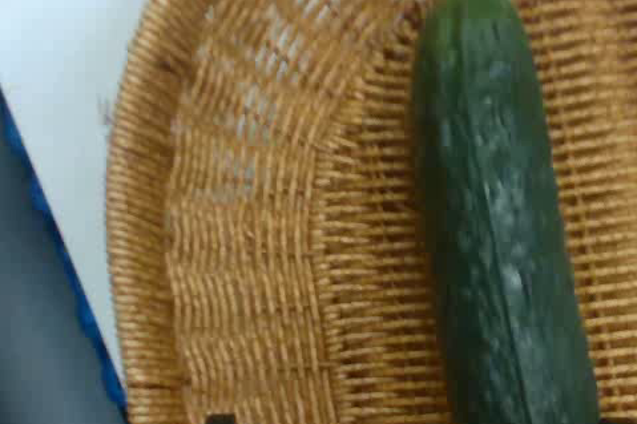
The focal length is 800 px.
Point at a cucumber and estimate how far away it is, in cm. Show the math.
Pixel: (503, 282)
Edge pixels: (438, 295), (573, 272)
Apparent span = sqrt((573 - 438)^2 + (295 - 272)^2) = 137 px
Real span: about 3.9 cm
Distance = focal length * real span / apparent span = 800 * 3.9 / 137 = 22.8 cm
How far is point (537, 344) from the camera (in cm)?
22.1
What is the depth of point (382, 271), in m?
0.282
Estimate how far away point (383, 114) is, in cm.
28.7
